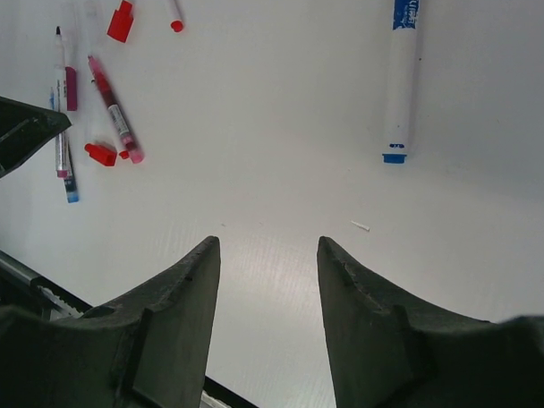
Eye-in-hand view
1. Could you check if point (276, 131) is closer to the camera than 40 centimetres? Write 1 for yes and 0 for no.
1
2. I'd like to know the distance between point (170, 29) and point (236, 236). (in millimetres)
185 millimetres.
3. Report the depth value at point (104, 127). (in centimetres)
34.0 centimetres.
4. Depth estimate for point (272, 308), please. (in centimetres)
28.0 centimetres.
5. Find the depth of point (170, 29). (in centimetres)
29.5 centimetres.
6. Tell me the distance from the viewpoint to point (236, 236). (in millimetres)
287 millimetres.
